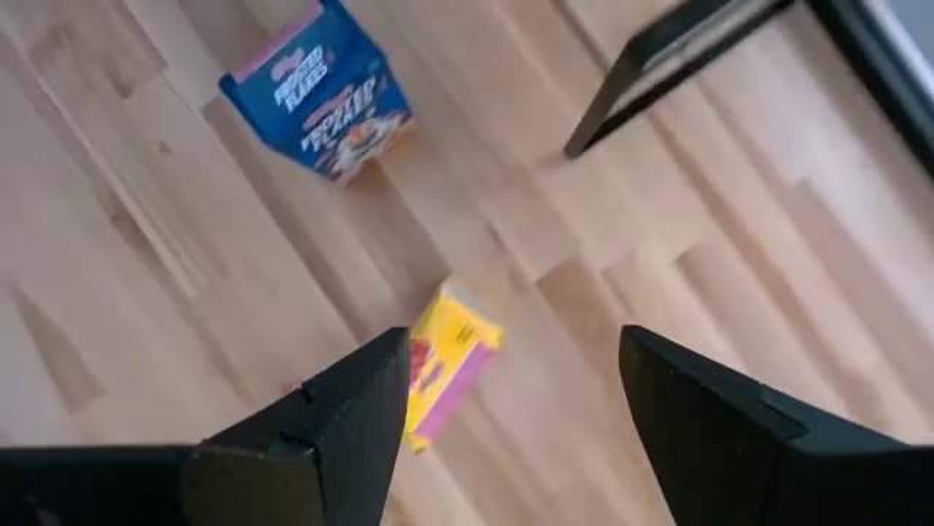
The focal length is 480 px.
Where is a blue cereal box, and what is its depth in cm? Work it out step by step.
Location: (315, 94)
Edge pixels: (267, 144), (379, 51)
Size in the image = sqrt((379 - 267)^2 + (144 - 51)^2) = 146 px
Physical size: about 7.2 cm
Distance from the camera = focal length * physical size / size in the image = 480 * 7.2 / 146 = 23.7 cm
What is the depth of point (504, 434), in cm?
35.1
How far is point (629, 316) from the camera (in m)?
0.347
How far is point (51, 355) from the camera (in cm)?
35.8
